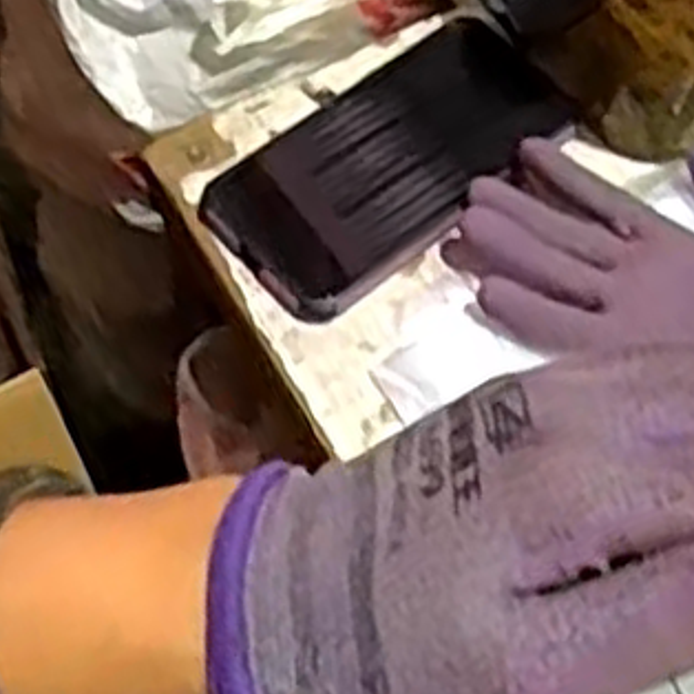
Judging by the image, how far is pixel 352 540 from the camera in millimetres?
296

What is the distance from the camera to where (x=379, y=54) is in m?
0.61

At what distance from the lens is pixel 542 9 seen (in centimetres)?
62.2

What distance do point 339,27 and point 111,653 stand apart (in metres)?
0.39

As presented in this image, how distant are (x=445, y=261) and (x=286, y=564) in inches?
11.38

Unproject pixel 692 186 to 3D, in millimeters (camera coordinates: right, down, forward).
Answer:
(152, -70, 568)

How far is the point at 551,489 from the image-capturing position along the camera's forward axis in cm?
27.4

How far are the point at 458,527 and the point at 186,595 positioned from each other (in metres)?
0.07

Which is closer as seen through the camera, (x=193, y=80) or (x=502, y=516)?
(x=502, y=516)

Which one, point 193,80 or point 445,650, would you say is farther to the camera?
point 193,80

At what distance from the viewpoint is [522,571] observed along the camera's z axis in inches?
10.87

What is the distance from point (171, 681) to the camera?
311 mm

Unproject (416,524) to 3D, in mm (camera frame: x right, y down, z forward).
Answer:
(15, 37, 288)

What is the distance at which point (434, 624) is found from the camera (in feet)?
0.91

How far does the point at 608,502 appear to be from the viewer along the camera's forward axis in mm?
274

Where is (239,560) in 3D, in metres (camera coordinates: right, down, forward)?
(-0.024, 0.047, 0.309)

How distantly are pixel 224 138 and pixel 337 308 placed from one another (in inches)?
3.96

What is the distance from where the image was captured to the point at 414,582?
0.28m

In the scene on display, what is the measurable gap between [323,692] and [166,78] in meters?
0.41
